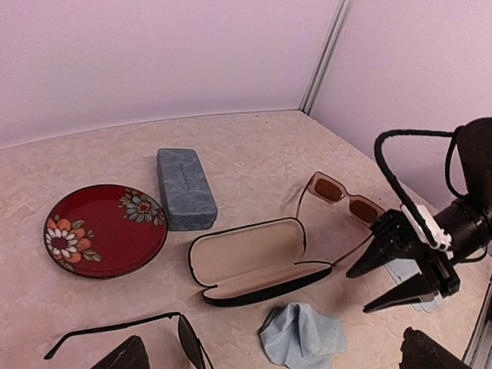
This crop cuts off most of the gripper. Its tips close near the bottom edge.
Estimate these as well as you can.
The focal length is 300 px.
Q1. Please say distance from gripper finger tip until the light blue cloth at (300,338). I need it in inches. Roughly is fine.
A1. 9 in

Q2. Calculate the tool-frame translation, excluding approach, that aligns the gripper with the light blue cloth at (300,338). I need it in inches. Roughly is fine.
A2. right 1 in, down 7 in

